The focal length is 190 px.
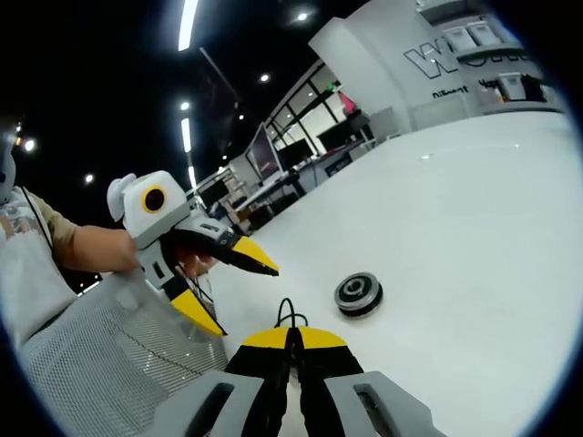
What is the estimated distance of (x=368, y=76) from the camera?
156.1cm

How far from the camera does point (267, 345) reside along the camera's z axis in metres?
0.077

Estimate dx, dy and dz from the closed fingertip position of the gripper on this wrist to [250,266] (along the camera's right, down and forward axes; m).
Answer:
(-0.045, -0.029, 0.048)

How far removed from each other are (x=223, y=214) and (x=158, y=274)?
145.20 inches

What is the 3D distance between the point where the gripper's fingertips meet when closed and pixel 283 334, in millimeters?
39

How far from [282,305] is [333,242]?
0.412 ft

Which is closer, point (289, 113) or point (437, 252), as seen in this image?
point (437, 252)

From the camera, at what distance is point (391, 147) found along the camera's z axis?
73.2 centimetres

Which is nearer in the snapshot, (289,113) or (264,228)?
(264,228)

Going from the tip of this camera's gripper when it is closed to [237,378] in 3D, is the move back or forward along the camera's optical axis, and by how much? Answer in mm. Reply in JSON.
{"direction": "back", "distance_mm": 76}

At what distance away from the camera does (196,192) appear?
14.672 feet

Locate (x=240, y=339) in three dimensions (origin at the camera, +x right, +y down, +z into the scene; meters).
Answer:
(-0.064, 0.131, 0.202)

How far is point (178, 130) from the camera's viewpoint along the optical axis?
242.4 cm

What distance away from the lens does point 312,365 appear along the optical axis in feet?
0.207

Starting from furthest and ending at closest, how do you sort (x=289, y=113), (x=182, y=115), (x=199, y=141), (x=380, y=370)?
(x=289, y=113), (x=199, y=141), (x=182, y=115), (x=380, y=370)

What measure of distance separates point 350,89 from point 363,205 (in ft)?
7.679

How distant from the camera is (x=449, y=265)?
0.426ft

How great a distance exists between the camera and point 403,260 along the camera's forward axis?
17.4 cm

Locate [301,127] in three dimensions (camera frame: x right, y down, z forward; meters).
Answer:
(0.167, -2.173, 3.595)

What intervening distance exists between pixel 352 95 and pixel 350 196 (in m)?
2.249

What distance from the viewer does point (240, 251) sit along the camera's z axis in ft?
0.555

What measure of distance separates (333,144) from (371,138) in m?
0.918

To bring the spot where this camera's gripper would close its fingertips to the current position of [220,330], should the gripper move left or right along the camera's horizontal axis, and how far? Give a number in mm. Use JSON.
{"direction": "left", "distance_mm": 62}

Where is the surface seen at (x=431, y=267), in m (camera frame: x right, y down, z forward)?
(0.127, 0.033, 0.143)

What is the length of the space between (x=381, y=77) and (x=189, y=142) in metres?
2.997

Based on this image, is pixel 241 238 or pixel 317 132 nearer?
pixel 241 238

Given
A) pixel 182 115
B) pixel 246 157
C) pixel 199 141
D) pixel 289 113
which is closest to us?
pixel 182 115
